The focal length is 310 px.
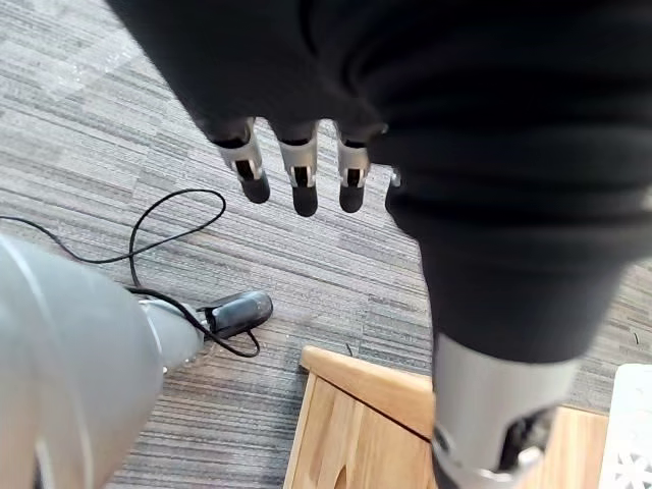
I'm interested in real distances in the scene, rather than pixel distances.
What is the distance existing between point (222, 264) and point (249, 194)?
410 mm

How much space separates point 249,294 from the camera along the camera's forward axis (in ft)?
1.74

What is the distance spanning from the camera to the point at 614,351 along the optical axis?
0.87 metres

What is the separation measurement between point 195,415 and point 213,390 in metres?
0.04

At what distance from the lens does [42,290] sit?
10.5 cm

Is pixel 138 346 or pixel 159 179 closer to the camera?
pixel 138 346

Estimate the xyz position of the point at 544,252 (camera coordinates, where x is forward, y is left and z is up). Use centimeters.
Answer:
(4.8, -3.2, 0.0)

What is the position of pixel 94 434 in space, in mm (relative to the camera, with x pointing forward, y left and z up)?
(115, 91, -68)

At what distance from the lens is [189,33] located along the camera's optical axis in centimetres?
6.2

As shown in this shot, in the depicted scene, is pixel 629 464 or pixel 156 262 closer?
pixel 629 464

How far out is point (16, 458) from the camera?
8.7 centimetres

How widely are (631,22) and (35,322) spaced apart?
151mm

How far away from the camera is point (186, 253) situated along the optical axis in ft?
1.73

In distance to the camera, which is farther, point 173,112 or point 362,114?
point 173,112

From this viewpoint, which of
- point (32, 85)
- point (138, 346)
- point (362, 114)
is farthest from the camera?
point (32, 85)

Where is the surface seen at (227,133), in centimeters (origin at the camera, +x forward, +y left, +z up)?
(10.7, 3.7, 4.2)

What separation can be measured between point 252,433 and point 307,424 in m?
0.13

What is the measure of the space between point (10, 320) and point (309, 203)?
13.7 cm

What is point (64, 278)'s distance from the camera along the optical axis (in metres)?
0.12

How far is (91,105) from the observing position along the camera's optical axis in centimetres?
51.2

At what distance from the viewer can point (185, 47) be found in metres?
0.07

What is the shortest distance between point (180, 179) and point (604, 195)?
60.0cm

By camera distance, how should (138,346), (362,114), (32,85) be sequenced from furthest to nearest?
(32,85)
(138,346)
(362,114)
